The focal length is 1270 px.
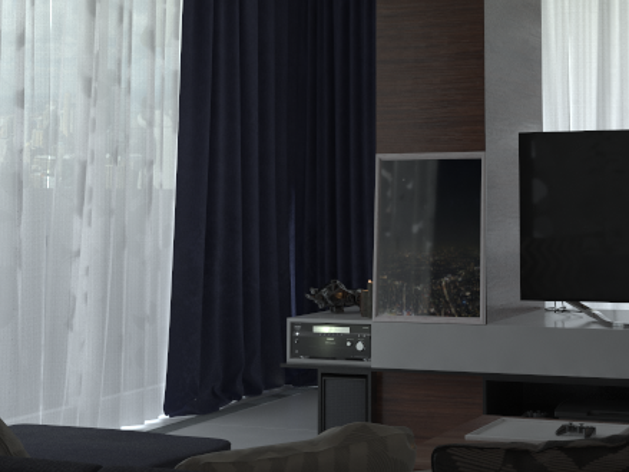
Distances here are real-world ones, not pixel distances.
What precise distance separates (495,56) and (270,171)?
194cm

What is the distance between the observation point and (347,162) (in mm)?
7099

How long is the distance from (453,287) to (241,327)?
5.61 feet

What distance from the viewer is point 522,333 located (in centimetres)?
509

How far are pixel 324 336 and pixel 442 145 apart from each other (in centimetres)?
98

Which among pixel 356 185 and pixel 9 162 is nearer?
pixel 9 162

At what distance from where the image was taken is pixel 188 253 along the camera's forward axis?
6299mm

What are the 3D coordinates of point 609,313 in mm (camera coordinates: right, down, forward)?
(1305, 348, 5585)

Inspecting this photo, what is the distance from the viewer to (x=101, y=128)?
226 inches

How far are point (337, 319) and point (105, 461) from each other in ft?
6.79

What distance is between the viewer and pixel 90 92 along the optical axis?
18.2 feet

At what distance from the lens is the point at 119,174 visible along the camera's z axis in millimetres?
5847

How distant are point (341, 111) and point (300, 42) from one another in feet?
1.60

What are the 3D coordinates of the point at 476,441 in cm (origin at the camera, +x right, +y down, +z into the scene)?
(45, 56, 358)

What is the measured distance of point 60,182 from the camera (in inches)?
217

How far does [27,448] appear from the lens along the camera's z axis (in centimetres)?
375

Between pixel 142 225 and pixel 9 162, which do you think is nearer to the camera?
pixel 9 162

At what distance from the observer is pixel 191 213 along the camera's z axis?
20.7ft

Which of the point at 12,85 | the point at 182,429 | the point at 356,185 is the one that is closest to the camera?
the point at 12,85

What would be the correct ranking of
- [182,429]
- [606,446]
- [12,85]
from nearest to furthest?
[606,446] → [12,85] → [182,429]

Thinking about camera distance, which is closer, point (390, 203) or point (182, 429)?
point (390, 203)

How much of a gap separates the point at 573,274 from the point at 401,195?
0.79m

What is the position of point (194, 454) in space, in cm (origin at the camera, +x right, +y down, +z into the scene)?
(-33, 61, 379)
